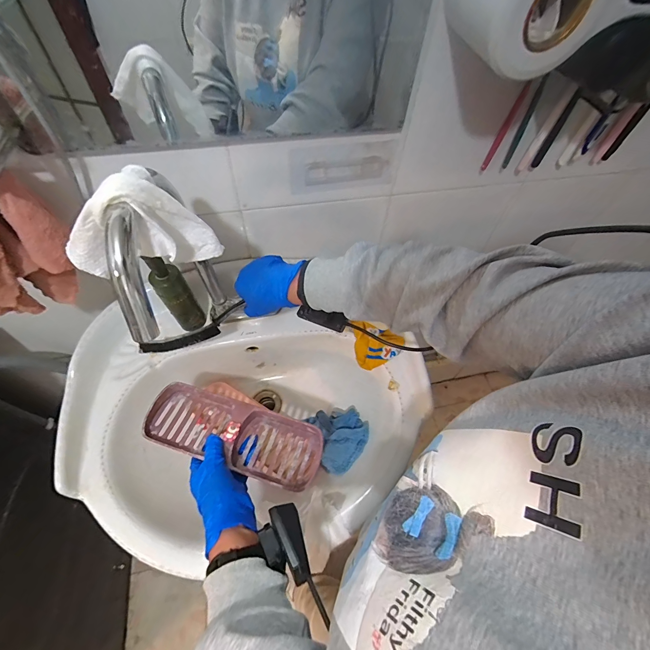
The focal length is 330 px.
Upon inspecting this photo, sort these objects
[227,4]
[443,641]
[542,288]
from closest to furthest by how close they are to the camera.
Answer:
1. [443,641]
2. [542,288]
3. [227,4]

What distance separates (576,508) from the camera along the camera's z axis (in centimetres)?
17.4

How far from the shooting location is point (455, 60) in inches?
15.34

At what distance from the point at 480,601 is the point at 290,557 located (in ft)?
0.65

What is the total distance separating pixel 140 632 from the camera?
933 mm

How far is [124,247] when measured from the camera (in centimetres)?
28.7

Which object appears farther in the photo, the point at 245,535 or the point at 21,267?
the point at 21,267

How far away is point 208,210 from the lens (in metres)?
0.49

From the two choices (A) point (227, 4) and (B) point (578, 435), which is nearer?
(B) point (578, 435)

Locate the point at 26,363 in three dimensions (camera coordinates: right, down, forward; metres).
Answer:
(-0.548, 0.071, 0.599)

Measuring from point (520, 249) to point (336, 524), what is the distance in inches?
15.95

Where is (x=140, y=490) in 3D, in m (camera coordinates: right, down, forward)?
(-0.277, 0.248, 0.489)

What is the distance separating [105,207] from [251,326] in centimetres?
33.5

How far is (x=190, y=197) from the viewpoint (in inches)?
18.79

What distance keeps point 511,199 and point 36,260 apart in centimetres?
73.4

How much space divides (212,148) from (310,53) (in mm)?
410

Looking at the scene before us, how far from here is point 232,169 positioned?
45.5cm

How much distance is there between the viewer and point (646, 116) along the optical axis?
475 millimetres

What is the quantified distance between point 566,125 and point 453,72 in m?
0.20

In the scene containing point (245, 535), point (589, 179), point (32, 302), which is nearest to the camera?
point (245, 535)

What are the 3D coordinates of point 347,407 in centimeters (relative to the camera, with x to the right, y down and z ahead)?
(4.4, 16.0, 63.4)

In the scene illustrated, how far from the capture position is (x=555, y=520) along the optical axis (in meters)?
0.18

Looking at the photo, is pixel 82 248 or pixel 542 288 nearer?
pixel 542 288
